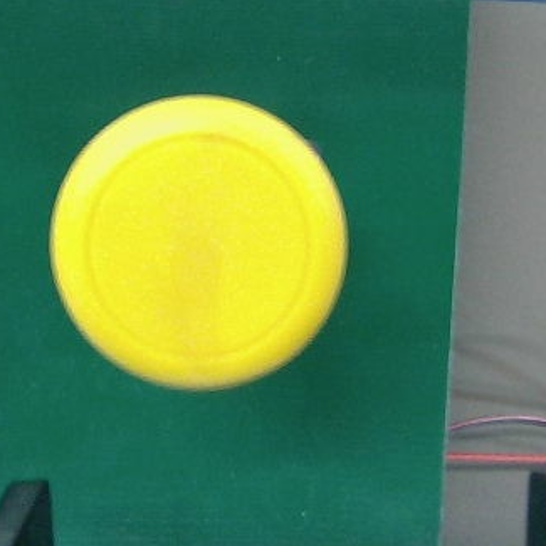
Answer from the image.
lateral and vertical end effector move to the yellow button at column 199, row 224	Left by 0.7 in, up by 2.3 in
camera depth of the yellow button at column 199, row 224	5.3 in
